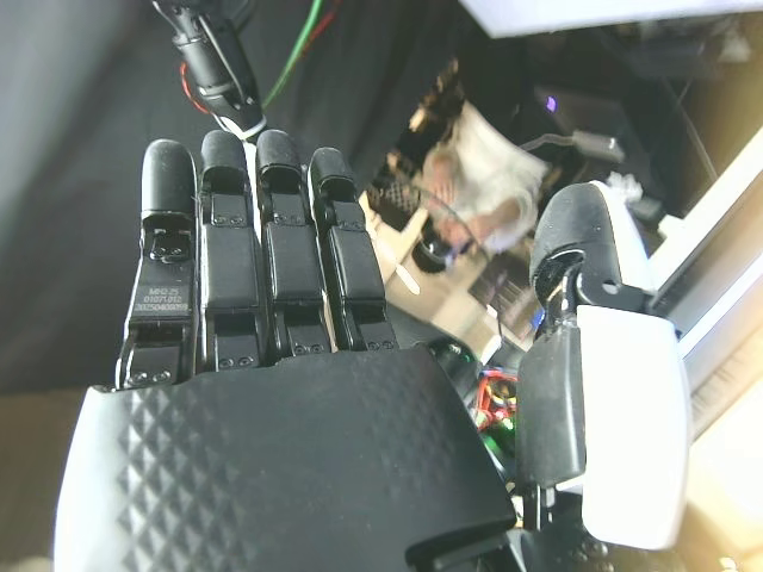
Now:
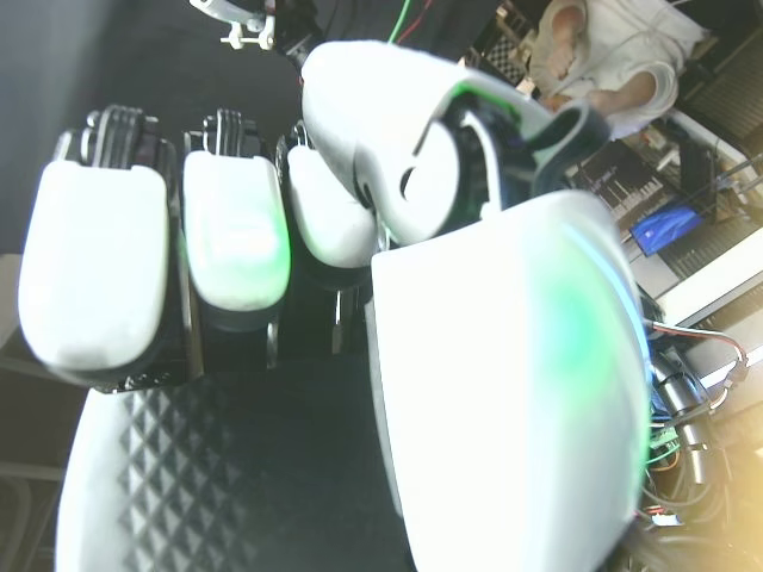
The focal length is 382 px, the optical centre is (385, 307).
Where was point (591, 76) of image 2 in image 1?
[470, 204]
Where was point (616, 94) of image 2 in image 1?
[491, 216]
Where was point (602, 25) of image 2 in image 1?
[471, 166]
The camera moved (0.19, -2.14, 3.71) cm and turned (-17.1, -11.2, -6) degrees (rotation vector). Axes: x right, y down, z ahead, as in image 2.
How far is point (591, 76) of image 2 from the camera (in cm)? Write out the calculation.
In image 1: (470, 204)
Lens distortion: too large to triangulate
Depth: about 111.9 cm
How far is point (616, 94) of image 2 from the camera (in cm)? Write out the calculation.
In image 1: (491, 216)
Lens distortion: too large to triangulate
Depth: about 104.4 cm
